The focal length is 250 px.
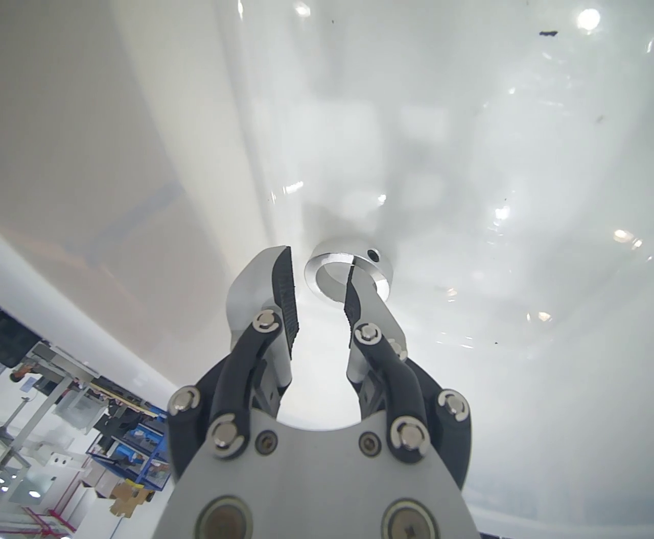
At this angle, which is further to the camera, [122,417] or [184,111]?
[122,417]

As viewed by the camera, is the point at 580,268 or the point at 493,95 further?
the point at 580,268

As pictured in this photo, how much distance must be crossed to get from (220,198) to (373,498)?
145mm

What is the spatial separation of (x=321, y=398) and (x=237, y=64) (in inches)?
14.75

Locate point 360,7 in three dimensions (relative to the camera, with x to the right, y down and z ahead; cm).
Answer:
(1.2, -7.9, 6.7)

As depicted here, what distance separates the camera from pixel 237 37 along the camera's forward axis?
82 mm

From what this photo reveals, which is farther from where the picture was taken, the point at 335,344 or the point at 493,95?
the point at 335,344

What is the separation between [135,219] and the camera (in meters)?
0.118

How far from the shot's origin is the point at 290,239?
0.144 metres

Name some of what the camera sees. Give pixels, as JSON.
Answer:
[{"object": "metal ring", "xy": [376, 261]}]

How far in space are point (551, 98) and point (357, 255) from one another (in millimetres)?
88

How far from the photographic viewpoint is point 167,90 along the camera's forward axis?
0.103m

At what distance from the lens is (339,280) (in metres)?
0.150

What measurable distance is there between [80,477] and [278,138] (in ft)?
20.434

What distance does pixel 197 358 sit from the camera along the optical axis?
17.6 centimetres

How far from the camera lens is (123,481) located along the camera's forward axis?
371.7 centimetres

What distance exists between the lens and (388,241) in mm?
122

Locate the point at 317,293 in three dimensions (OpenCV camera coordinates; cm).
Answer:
(-0.1, 1.2, 14.9)
